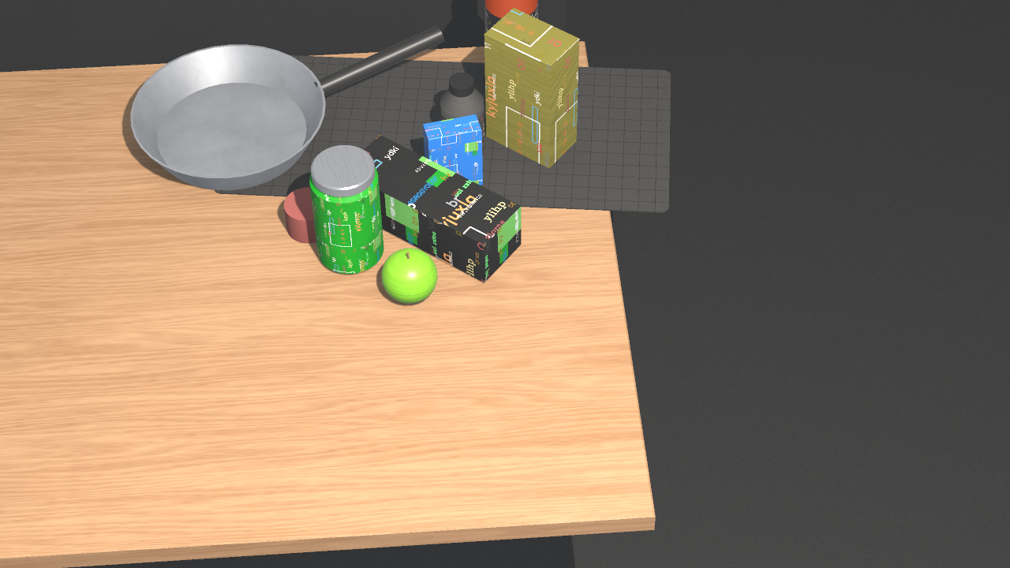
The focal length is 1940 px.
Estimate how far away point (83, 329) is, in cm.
222.5
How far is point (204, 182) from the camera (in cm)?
234.2
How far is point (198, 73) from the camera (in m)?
2.475
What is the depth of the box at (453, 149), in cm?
234.1
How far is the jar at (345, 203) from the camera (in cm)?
234.9
